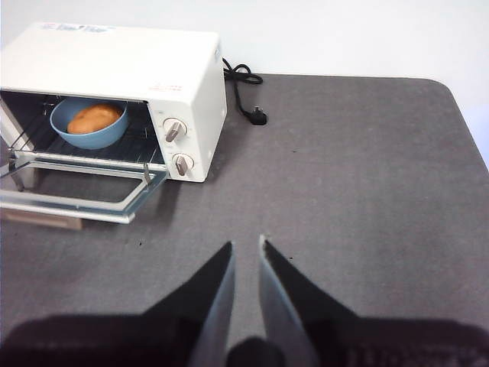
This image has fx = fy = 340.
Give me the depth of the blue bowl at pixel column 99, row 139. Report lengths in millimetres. Roughly 576 millimetres from the viewpoint.
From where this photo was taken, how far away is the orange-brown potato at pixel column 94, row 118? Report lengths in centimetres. The camera is 57.2 centimetres from the orange-brown potato at pixel column 94, row 118.
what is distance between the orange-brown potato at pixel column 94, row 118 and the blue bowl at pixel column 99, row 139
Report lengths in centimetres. I get 3.6 centimetres.
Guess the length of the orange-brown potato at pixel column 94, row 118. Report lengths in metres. close to 0.090 metres
